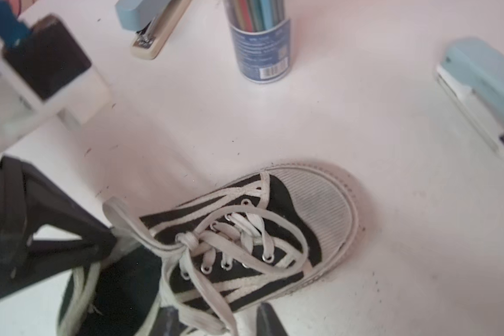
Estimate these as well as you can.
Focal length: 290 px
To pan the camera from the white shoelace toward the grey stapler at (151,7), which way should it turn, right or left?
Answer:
left
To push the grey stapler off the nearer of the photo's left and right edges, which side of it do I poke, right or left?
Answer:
right
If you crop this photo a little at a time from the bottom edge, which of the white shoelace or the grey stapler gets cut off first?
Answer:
the white shoelace
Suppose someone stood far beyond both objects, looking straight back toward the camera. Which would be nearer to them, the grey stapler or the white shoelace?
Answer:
the grey stapler
